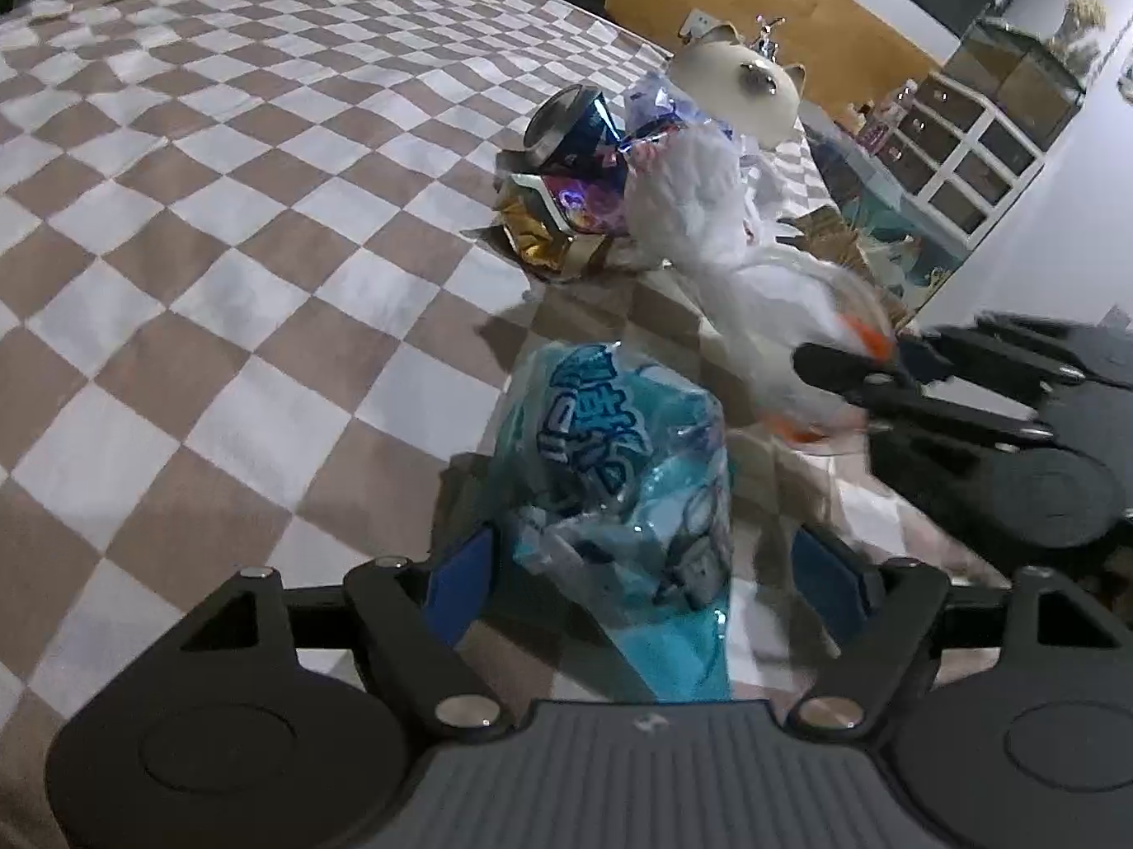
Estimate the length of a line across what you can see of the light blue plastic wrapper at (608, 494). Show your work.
Real size ≈ 7.6 cm
Edge pixels: (608, 344), (608, 636)
Size in the image = 636 − 344 = 292 px
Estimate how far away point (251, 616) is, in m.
0.076
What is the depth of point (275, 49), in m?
0.315
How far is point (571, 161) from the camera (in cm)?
31.8
